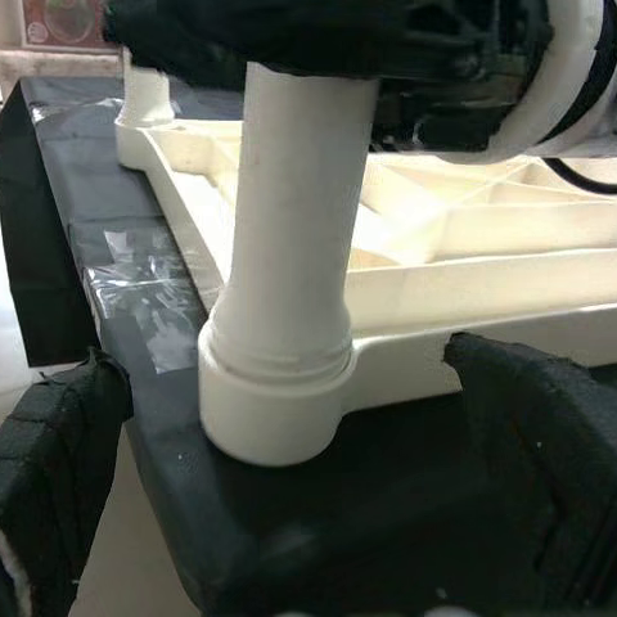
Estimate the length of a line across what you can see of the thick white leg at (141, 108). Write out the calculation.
Actual size ~ 4.2 cm
Opposite edges: (122, 107), (172, 112)
Size in pixels = sqrt((172 - 122)**2 + (112 - 107)**2) = 50 px
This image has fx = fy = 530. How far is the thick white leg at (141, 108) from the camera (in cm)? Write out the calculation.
Distance from the camera = focal length * actual size / size in pixels = 530 * 4.2 / 50 = 44.5 cm
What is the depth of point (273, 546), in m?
0.164
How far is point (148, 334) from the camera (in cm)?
25.2
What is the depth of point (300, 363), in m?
0.171
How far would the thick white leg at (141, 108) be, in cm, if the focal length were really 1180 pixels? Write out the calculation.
Distance from the camera = focal length * actual size / size in pixels = 1180 * 4.2 / 50 = 99.1 cm
